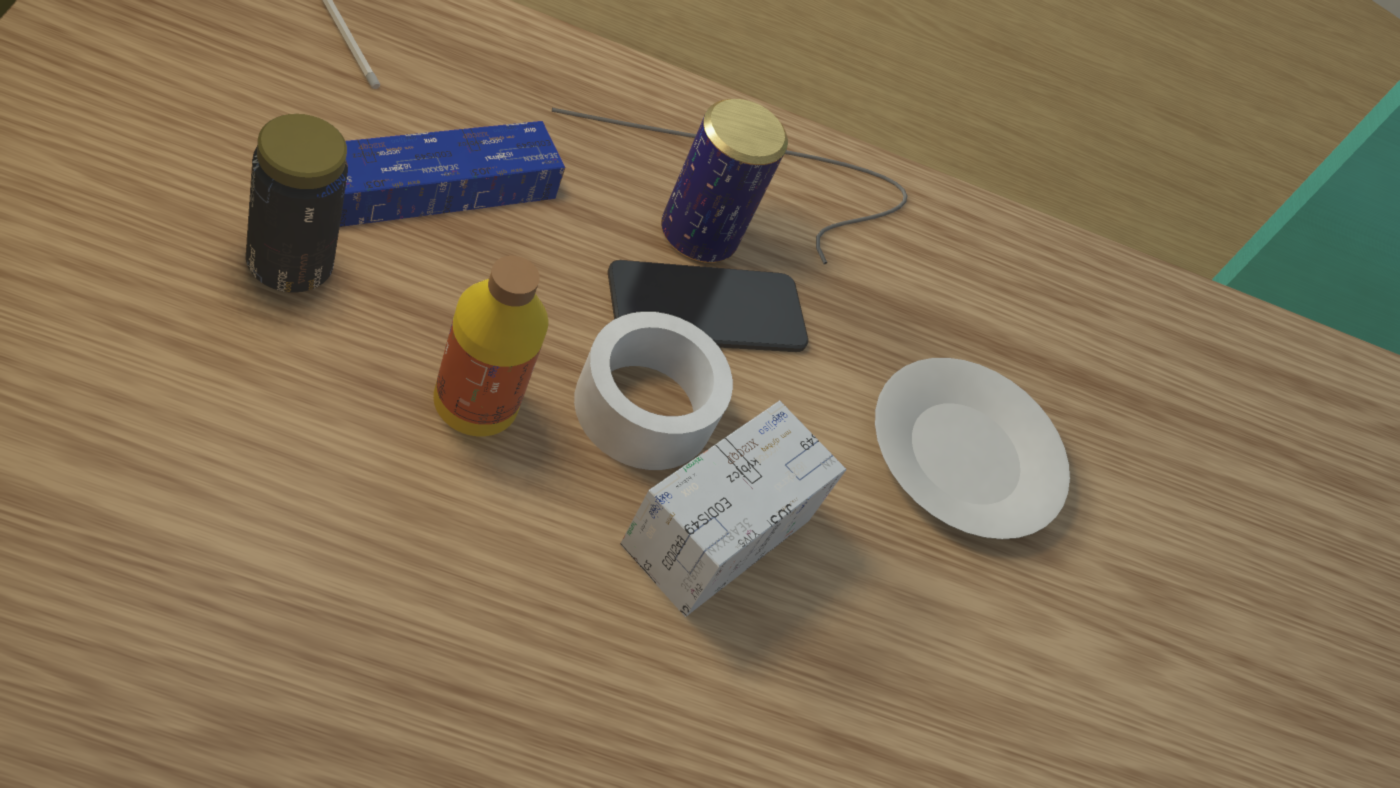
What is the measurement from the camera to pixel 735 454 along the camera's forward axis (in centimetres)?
91.2

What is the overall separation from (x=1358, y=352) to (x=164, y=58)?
107.1 cm

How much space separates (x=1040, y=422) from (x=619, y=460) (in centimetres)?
35.0

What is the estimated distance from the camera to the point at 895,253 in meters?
1.176

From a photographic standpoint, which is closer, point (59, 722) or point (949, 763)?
point (59, 722)

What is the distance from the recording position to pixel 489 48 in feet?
3.830

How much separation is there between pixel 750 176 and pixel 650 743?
0.416 metres

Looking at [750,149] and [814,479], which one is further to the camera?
[750,149]

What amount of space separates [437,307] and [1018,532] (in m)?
0.456

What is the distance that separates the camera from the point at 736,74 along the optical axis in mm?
2681

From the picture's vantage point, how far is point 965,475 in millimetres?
1054

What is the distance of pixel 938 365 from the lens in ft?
3.594

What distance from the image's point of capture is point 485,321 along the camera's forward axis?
863mm

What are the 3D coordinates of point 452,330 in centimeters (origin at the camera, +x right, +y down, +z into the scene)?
(-15.9, -4.1, 88.9)

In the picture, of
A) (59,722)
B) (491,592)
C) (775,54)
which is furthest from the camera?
(775,54)

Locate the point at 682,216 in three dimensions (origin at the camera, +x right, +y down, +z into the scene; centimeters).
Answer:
(-1.4, -13.7, 107.1)

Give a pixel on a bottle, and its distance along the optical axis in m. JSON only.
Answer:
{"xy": [491, 349], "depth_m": 0.869}

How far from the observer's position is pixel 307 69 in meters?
1.091

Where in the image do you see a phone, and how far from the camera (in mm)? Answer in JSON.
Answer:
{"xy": [715, 302], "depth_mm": 1071}
